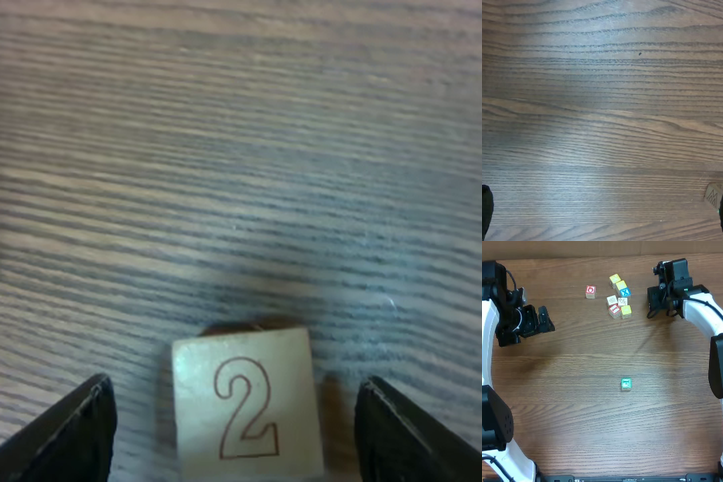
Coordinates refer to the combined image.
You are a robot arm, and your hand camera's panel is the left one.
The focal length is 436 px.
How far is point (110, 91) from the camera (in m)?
0.145
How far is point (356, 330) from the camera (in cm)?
12.1
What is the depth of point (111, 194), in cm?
13.7
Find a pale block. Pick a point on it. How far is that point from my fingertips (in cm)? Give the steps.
Where the fingertips would meet: at (232, 398), depth: about 9.5 cm
Pale block: at (247, 401), depth: about 9.1 cm
Forward = object depth - fingertip depth = 9.1 - 9.5 = -0.4 cm
Right of the fingertips: about 0.3 cm
Down from the fingertips: about -0.1 cm
Distance = sqrt(forward^2 + right^2 + down^2) = sqrt((-0.4)^2 + 0.3^2 + (-0.1)^2) = 0.5 cm
